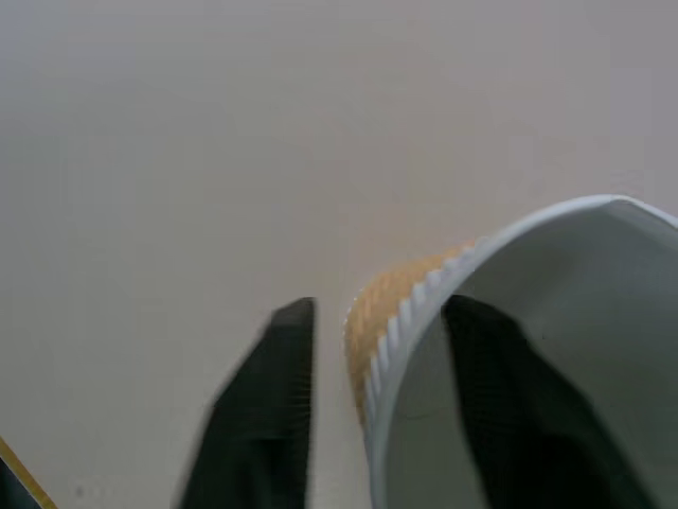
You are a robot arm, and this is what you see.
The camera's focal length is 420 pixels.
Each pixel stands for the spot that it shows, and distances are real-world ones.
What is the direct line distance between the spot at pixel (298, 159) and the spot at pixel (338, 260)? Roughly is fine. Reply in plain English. It's about 0.04 m.
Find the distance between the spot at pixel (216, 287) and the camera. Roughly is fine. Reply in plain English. Close to 0.13 m.
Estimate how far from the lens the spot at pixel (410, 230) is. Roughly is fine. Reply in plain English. 0.14 m or so.
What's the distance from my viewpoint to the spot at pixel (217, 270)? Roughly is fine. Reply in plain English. Estimated at 0.13 m.
